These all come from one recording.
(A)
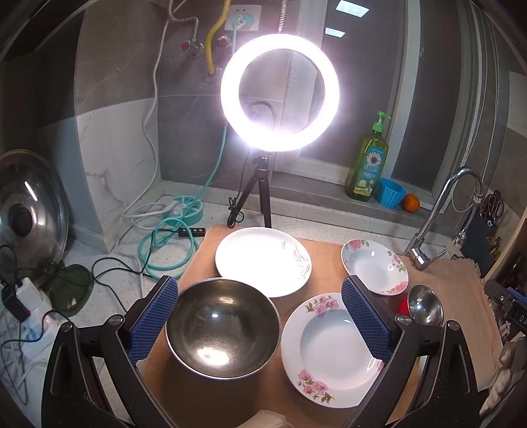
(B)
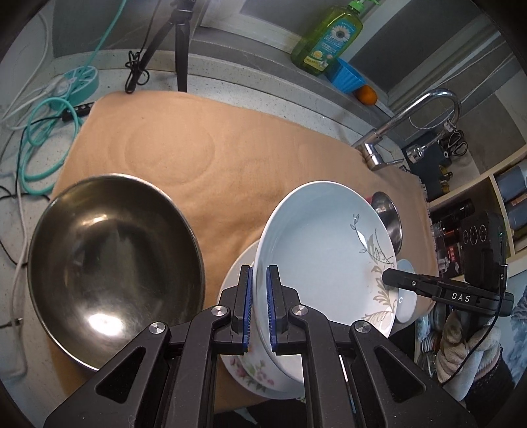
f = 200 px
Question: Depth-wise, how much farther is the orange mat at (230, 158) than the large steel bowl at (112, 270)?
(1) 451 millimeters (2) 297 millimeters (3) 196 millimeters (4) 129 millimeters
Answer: 4

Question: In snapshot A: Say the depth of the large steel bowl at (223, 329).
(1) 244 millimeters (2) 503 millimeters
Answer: 1

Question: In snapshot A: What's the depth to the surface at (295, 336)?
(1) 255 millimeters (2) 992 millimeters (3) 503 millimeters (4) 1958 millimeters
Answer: 1

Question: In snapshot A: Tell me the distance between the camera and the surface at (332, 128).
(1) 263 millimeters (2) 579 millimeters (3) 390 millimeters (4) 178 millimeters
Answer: 2

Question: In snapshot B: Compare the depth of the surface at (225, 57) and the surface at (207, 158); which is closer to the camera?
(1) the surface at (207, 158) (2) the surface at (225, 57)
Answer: 1

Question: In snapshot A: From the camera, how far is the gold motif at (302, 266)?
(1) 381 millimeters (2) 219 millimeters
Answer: 1

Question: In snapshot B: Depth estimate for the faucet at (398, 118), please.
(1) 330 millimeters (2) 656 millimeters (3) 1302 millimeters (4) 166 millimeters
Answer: 1

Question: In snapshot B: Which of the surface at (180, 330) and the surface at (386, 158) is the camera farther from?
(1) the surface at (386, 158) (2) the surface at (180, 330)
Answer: 1

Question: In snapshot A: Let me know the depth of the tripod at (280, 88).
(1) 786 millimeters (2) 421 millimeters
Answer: 2

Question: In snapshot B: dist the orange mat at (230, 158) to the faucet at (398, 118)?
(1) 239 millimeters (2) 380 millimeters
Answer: 2

